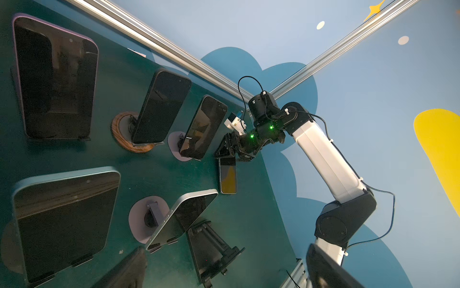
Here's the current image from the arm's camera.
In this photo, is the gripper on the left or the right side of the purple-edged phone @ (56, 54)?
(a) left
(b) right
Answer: b
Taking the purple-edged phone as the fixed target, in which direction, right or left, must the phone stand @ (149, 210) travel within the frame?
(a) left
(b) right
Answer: a
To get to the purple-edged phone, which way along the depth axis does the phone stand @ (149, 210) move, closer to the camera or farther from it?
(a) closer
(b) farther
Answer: a
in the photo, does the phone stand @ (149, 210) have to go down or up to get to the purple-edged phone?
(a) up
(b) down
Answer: a
